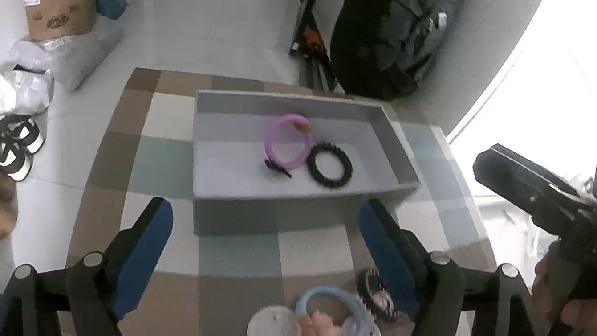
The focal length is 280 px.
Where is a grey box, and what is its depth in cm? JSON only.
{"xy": [239, 197], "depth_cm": 15.9}
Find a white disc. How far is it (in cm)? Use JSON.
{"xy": [274, 329], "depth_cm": 15.8}
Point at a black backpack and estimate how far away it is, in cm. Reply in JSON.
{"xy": [395, 18], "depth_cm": 43.9}
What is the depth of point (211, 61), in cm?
105.3
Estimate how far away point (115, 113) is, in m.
0.25
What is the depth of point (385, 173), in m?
0.25
